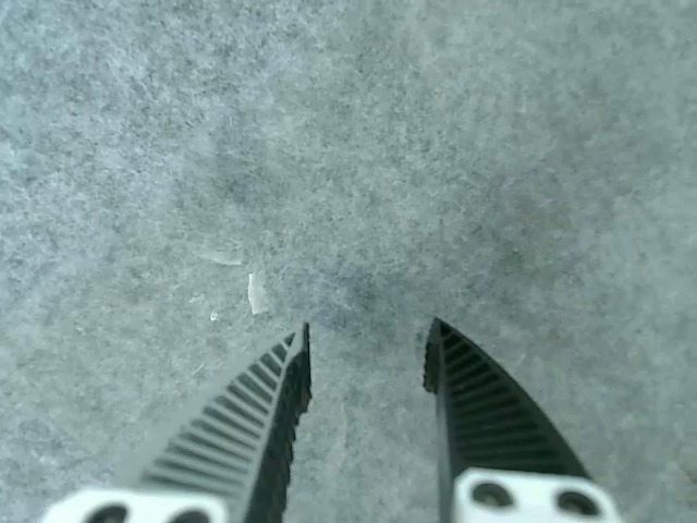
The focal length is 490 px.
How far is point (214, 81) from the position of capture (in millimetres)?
136

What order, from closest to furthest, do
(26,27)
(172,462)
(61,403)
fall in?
(172,462) → (26,27) → (61,403)

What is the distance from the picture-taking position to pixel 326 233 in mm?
147

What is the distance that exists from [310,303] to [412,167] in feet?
0.167

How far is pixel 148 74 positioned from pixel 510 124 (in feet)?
0.338

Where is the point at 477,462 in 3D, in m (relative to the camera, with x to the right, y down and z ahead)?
(0.022, 0.034, 0.083)

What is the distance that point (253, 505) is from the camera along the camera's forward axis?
0.248ft

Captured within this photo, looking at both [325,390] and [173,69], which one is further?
[325,390]

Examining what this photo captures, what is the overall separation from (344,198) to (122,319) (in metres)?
0.075

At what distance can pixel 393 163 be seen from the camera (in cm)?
14.4

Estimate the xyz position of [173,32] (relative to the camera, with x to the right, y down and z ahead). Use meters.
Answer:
(-0.047, -0.062, 0.133)

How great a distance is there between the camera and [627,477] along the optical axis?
17.3cm

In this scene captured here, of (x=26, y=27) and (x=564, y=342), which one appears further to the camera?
(x=564, y=342)

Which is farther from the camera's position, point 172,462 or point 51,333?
point 51,333

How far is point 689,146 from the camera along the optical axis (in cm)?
15.1

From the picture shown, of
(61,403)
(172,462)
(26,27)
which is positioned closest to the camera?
(172,462)

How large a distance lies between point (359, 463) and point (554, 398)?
6.8cm

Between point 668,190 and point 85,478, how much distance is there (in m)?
0.203

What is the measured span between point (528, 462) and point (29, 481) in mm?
152

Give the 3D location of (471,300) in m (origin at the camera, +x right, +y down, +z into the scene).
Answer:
(0.039, 0.012, 0.155)

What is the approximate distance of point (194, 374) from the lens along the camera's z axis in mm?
152

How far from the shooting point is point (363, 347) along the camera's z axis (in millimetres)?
154

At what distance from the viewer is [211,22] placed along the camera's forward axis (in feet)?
0.437
